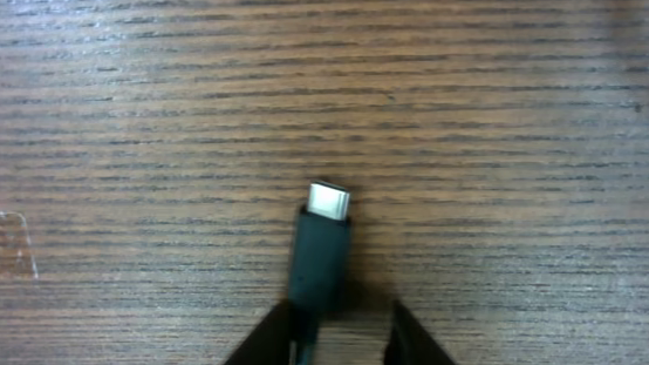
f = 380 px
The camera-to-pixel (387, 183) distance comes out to 8.2cm.
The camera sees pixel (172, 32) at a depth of 7.4cm.
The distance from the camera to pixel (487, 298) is 9.0cm.
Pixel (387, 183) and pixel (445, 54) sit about 2.8cm from each other.
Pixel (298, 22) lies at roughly 7.2cm from the camera.
